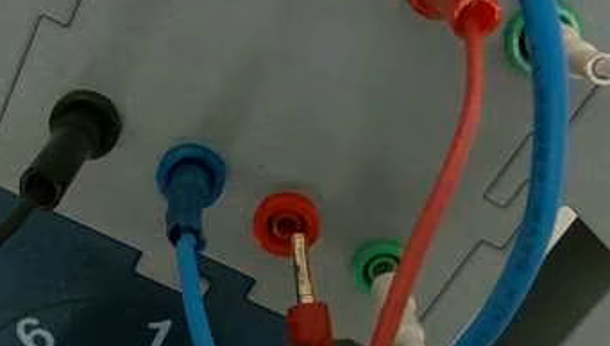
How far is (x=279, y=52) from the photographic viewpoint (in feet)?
0.48

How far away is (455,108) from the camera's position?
15.3 centimetres

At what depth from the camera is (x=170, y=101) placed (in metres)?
0.15

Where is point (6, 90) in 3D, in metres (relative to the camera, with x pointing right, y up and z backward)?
(-0.059, 0.016, -0.149)

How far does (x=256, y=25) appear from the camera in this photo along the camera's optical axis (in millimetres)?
146

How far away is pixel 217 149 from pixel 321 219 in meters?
0.03

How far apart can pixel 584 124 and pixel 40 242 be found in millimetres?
116

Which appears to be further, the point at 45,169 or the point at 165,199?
the point at 165,199

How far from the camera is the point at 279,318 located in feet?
0.56

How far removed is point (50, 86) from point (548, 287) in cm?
12.6

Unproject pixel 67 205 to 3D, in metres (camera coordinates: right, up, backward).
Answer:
(-0.050, -0.007, -0.159)

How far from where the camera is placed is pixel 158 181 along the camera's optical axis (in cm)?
15.5

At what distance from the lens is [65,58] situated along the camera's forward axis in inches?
5.78

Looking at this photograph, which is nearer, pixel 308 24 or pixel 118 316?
pixel 308 24

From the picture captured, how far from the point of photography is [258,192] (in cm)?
15.9

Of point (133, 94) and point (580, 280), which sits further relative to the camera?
point (580, 280)

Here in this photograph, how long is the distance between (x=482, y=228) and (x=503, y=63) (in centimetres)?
3.6
